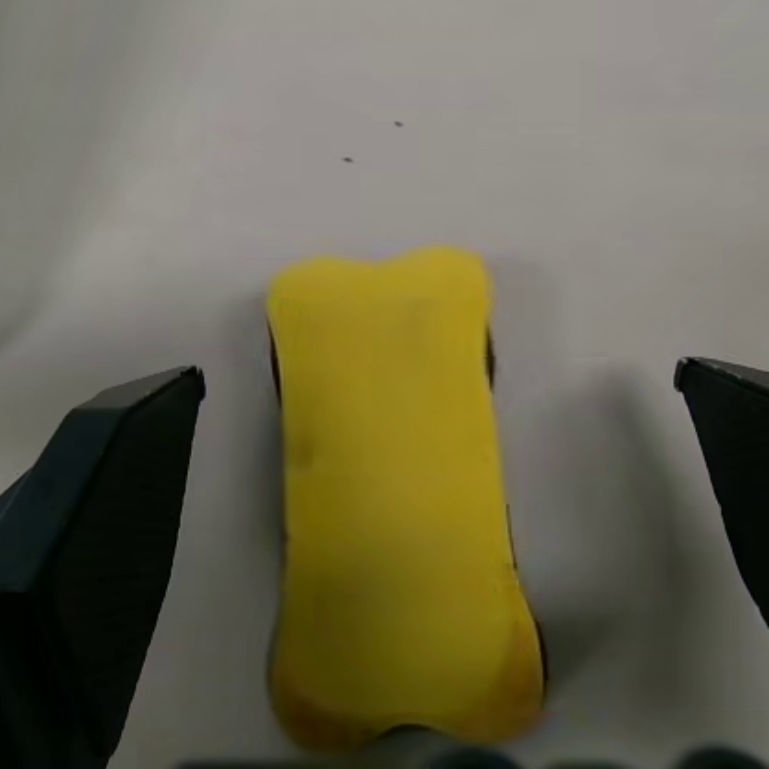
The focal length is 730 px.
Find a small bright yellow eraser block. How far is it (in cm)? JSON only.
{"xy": [405, 626], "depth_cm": 8.9}
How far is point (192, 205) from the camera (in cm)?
13.4
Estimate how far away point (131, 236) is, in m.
0.131
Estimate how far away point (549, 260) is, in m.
0.128
